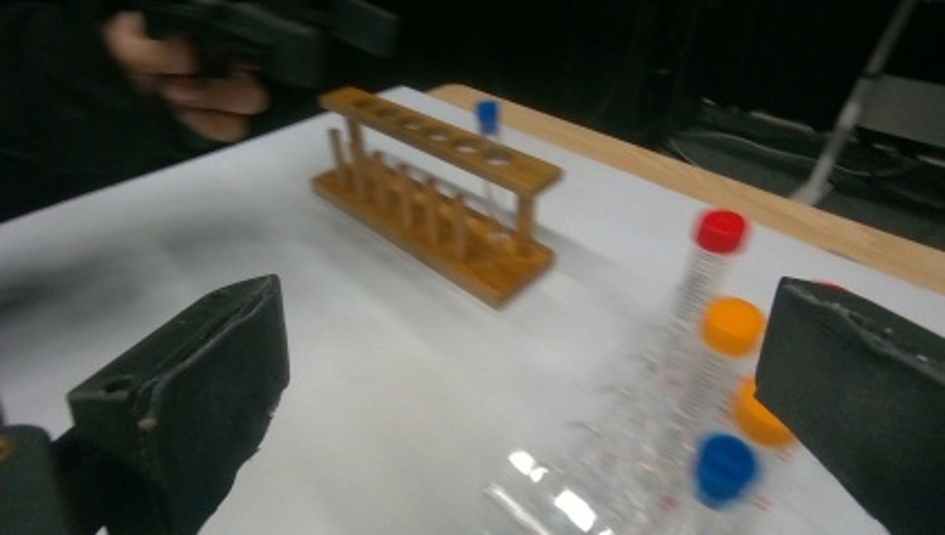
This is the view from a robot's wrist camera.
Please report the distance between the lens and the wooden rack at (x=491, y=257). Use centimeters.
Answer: Close to 36.6 cm.
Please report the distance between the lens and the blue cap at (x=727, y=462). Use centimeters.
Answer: Close to 13.4 cm.
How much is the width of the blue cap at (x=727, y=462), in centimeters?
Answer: 1.6 cm, roughly.
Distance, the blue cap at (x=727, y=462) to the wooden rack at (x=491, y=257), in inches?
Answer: Around 9.7 in.
